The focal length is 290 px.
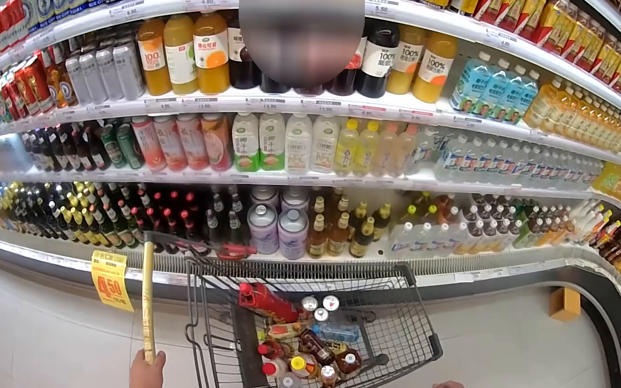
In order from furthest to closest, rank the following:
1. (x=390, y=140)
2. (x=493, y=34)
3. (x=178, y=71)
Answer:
(x=390, y=140), (x=178, y=71), (x=493, y=34)

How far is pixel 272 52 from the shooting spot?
2.060ft

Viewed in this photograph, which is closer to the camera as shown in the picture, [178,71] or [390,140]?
[178,71]

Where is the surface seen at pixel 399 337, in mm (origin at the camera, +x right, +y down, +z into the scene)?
(319, 536, 954)

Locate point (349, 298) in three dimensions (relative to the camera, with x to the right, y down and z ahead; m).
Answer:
(0.146, 0.405, 1.070)

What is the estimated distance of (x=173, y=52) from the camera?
58.3cm

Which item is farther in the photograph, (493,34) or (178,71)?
(178,71)

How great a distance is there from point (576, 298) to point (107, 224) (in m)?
2.575

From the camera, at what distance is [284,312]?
937mm

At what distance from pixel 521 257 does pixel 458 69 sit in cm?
109.8

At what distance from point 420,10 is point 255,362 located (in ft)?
3.323

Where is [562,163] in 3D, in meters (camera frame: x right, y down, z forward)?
(1.025, -0.135, 0.861)

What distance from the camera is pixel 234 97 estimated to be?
0.677 meters

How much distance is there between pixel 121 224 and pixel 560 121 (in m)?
1.647

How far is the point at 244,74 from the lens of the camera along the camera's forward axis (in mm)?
689

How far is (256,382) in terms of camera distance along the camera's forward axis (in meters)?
0.711

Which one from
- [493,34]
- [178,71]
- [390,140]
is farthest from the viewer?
[390,140]

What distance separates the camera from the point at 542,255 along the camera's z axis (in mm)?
1181

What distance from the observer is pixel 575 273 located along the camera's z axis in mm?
1208

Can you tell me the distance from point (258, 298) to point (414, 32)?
0.870m

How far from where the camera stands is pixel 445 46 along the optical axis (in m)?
0.601

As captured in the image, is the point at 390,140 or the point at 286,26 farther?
the point at 390,140

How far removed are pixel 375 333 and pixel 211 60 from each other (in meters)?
1.045
